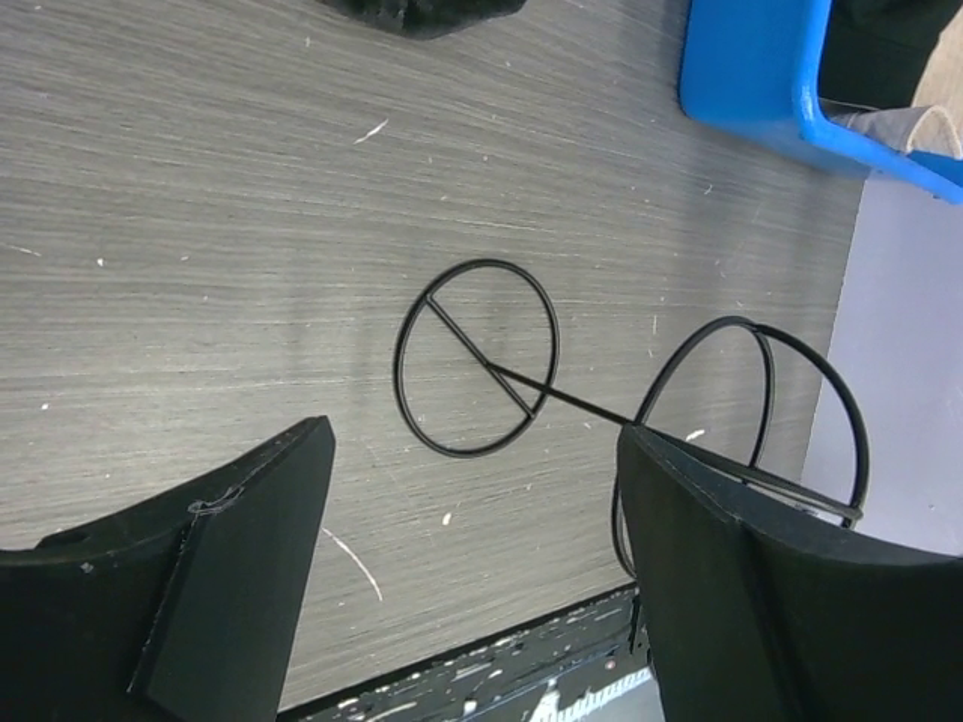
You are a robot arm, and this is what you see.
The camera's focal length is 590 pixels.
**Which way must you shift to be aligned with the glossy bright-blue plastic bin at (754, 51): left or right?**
Compared with the jaws, the glossy bright-blue plastic bin is off to the right.

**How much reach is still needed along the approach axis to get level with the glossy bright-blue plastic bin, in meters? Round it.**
Ignoring sideways offset, the glossy bright-blue plastic bin is ahead of the fingertips along the tool axis by 0.36 m.

